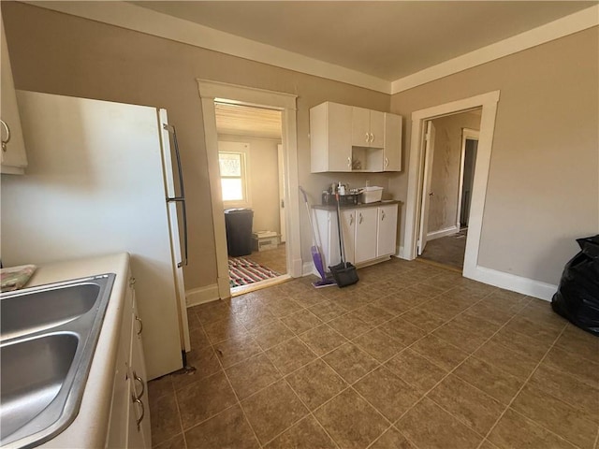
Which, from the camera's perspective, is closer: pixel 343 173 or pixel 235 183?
pixel 343 173

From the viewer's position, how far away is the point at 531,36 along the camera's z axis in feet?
7.93

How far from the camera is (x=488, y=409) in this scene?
138 cm

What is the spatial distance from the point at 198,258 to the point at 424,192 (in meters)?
3.24

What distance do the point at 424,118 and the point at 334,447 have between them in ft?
12.0

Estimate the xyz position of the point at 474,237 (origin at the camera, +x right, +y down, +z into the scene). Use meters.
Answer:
(2.10, 0.15, 3.00)

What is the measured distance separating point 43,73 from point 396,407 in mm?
3231

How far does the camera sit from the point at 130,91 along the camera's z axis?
208cm

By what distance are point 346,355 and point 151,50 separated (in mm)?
2933

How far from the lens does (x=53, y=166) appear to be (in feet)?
3.99

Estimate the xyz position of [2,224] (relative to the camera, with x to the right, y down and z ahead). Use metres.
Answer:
(-1.35, 0.00, 1.13)

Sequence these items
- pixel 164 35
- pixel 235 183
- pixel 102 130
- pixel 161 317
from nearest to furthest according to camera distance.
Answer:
pixel 102 130 → pixel 161 317 → pixel 164 35 → pixel 235 183

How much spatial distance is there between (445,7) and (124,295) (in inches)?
118

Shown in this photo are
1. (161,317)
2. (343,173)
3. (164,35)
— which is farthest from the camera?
(343,173)

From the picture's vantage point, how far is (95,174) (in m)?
1.31

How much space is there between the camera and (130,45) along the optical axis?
2045 mm

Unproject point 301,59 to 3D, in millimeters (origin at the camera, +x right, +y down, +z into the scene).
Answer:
(27, -1891, 2857)

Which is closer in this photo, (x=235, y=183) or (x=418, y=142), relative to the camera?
(x=418, y=142)

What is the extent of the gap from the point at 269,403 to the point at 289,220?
1980 mm

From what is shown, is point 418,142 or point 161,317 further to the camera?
point 418,142

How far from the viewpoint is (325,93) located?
10.2 feet

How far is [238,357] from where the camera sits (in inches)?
71.4

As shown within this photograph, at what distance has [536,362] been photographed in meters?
1.70
